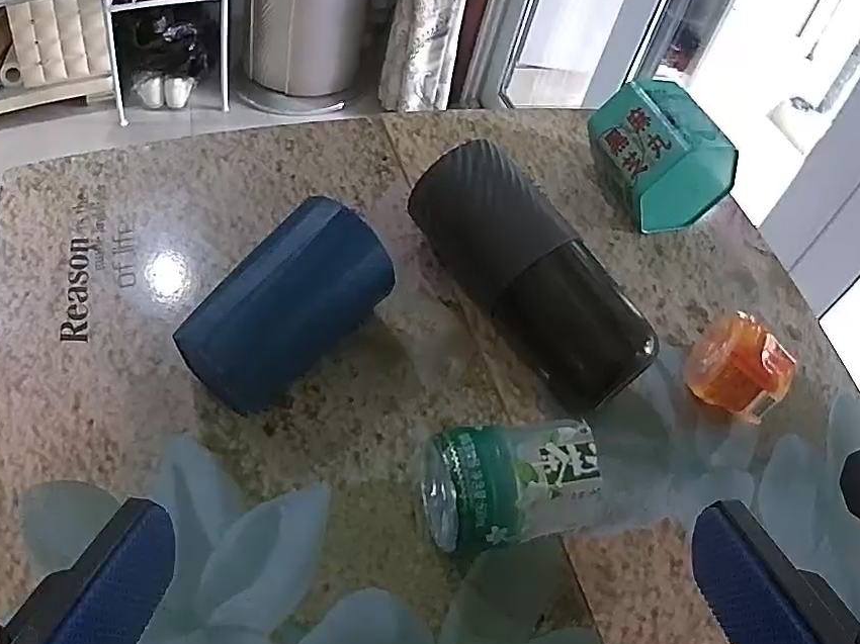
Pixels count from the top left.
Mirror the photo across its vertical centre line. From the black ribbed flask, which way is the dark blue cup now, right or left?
right
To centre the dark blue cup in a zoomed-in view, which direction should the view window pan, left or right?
left
